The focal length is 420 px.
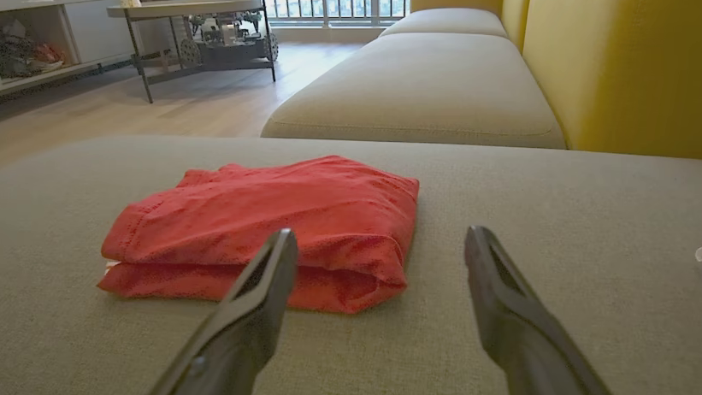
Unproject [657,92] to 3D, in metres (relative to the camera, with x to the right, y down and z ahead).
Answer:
(0.429, -0.146, 0.563)

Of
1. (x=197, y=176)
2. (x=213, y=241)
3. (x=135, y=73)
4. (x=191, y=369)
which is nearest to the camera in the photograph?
(x=191, y=369)

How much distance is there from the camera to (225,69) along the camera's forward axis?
264.1 centimetres

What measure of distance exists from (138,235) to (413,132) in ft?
1.736

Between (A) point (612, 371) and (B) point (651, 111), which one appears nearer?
(A) point (612, 371)

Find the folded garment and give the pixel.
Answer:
(266,226)

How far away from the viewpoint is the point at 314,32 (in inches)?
145.73

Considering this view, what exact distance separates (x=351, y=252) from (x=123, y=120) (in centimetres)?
200.4

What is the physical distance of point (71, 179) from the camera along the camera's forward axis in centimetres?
49.9

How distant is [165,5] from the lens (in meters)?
2.168

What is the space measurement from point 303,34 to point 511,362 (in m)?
3.954

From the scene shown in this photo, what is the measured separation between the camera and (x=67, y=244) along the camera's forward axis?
1.237 ft

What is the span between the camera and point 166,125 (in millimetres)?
1860

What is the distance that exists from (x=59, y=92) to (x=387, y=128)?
2.526 meters

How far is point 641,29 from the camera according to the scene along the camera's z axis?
1.775 feet

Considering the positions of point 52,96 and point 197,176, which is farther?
point 52,96

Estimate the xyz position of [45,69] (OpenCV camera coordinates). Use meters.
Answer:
(-1.626, -0.682, 2.275)

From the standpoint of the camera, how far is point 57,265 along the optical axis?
1.159 feet
